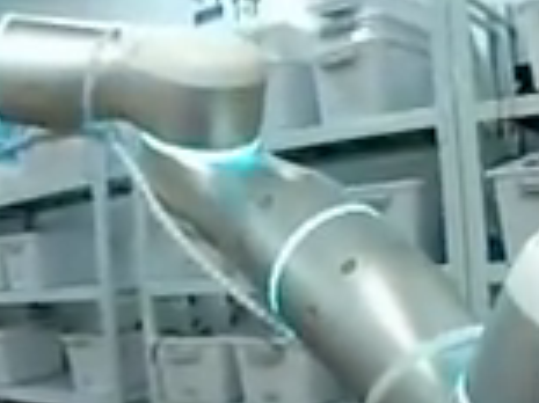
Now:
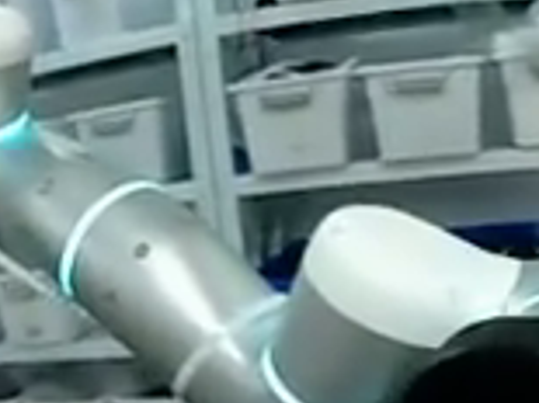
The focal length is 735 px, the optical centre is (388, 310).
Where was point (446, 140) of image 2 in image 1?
out of view
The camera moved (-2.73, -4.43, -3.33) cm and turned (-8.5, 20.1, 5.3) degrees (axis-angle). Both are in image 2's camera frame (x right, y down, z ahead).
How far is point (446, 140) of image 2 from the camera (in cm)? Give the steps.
In image 1: out of view, so can't triangulate
Depth: about 169.4 cm
